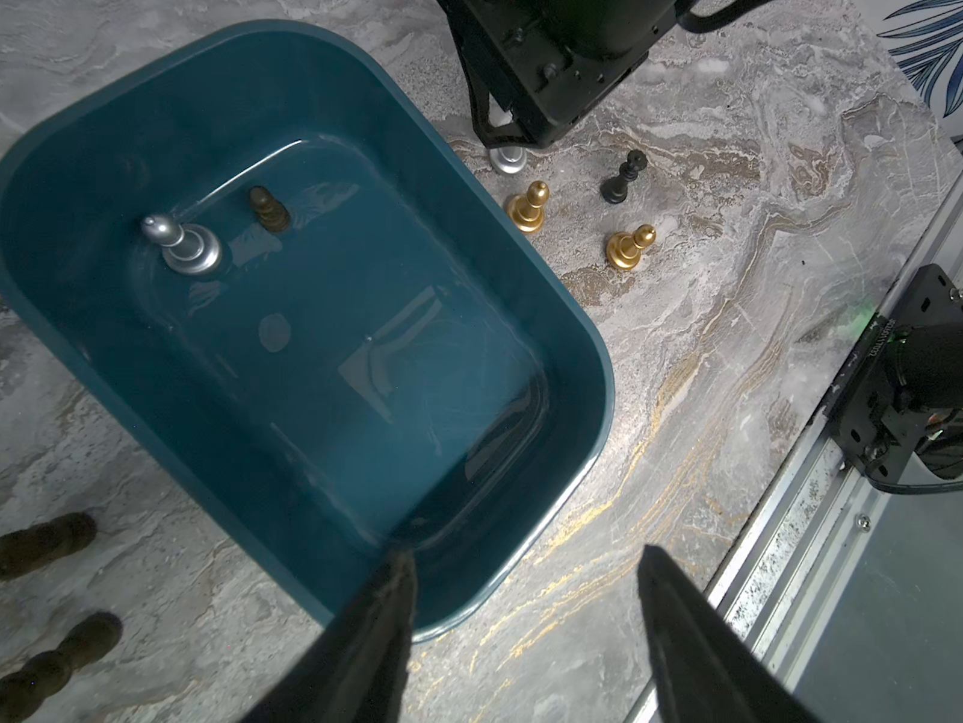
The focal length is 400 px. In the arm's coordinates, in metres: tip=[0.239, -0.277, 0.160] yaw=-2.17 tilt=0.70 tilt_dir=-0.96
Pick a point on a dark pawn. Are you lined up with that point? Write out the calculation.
Dark pawn: pixel (613, 189)
Going straight down, the gripper lands at: (459, 483)
Offset right in the image ≈ 0.098 m
Offset up in the image ≈ 0.179 m
Image right, in the arm's axes = (cos(yaw), sin(yaw)) = (cos(-2.17), sin(-2.17)) = (-0.564, -0.826)
Image up, in the arm's axes = (-sin(yaw), cos(yaw)) = (0.826, -0.564)
Move = offset right · image right + offset up · image up = 0.098 · (-0.564, -0.826) + 0.179 · (0.826, -0.564) = (0.093, -0.182) m
Goal = tip + move = (0.239, -0.277) + (0.093, -0.182) = (0.332, -0.459) m
Distance to move = √(0.093² + (-0.182)²) = 0.204 m
Lined up (within 0.02 m)? 0.204 ≥ 0.02, so no
